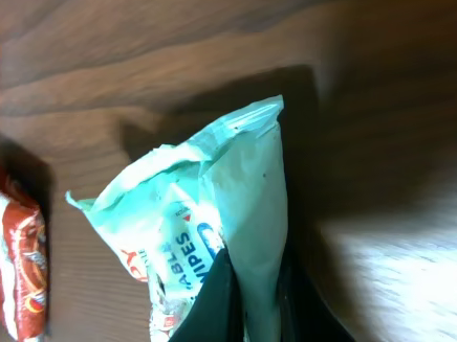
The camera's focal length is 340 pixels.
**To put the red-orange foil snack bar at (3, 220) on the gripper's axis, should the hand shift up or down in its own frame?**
Down.

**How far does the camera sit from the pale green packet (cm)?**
Approx. 8.0 centimetres.

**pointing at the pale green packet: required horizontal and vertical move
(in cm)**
Left: 0.9 centimetres and up: 3.2 centimetres.

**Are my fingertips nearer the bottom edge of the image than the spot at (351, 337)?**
No.

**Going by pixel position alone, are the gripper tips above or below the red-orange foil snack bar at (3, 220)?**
Below.

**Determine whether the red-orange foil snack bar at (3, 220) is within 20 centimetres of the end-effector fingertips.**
Yes.

